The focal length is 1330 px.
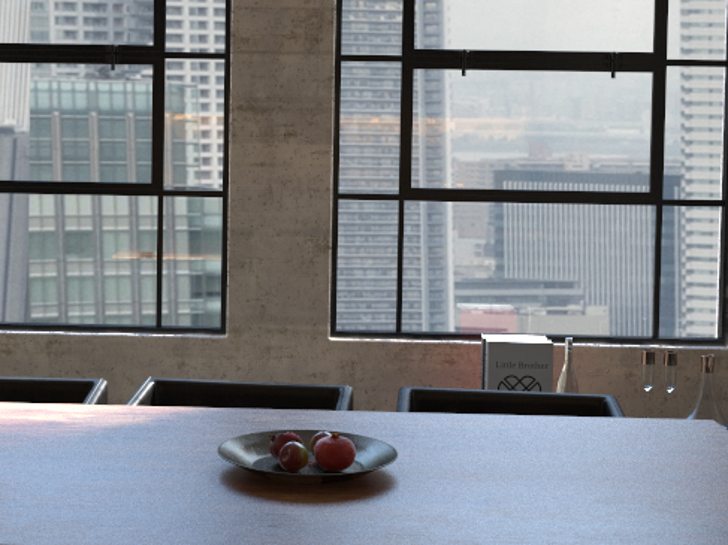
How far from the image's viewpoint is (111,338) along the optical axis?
19.5 ft

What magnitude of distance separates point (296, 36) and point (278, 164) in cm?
58

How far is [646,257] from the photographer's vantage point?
19.9 ft

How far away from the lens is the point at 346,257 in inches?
237

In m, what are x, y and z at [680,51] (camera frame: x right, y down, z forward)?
(1.41, -0.99, 5.98)

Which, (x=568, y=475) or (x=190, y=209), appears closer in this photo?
(x=568, y=475)

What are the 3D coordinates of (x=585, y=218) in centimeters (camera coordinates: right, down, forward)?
(99, -25, 604)

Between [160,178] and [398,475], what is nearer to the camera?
[398,475]

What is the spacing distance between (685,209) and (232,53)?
84.5 inches

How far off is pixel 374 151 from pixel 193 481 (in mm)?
3073

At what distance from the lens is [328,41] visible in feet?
19.2

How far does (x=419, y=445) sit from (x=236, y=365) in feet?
8.41

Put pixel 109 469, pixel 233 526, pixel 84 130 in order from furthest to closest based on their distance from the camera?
1. pixel 84 130
2. pixel 109 469
3. pixel 233 526

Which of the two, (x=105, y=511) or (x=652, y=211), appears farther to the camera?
(x=652, y=211)

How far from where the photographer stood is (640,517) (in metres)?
2.97

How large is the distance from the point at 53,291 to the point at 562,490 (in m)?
3.43

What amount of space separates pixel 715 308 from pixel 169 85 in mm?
2651

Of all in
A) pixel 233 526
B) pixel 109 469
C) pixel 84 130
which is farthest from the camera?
pixel 84 130

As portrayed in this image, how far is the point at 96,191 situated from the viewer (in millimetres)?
5940

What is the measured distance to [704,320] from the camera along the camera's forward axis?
6118 millimetres

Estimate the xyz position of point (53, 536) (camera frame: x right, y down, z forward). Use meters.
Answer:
(-0.63, 0.53, 2.68)

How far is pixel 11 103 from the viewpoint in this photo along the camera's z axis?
5.89 meters

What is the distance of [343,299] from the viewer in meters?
6.05
